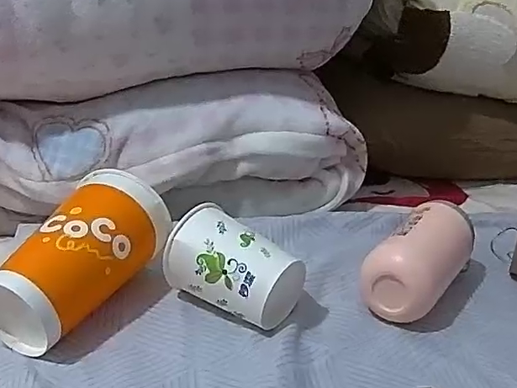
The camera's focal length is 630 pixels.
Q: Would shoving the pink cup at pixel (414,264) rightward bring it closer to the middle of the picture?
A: no
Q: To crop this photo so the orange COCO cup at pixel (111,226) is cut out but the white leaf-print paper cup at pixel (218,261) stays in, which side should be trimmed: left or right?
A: left
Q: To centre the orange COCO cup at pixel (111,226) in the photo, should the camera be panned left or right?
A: left
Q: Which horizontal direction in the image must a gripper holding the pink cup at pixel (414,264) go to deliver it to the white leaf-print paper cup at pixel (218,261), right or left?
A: left
